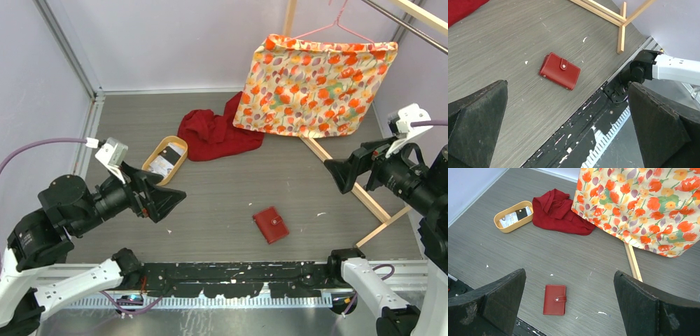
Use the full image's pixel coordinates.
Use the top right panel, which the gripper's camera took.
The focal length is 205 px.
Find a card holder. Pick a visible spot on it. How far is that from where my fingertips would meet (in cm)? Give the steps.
Where the fingertips would meet: pixel (567, 83), depth ≈ 14.9 cm
Card holder: pixel (560, 71), depth ≈ 57.3 cm
Forward = object depth - fingertip depth = 57.3 - 14.9 = 42.4 cm
Right of the fingertips ≈ -2.6 cm
Down from the fingertips ≈ 1.7 cm
Straight-line distance = √(forward² + right² + down²) = √(42.4² + (-2.6)² + 1.7²) = 42.5 cm
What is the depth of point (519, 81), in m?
0.532
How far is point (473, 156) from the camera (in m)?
0.096
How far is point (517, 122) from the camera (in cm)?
48.5
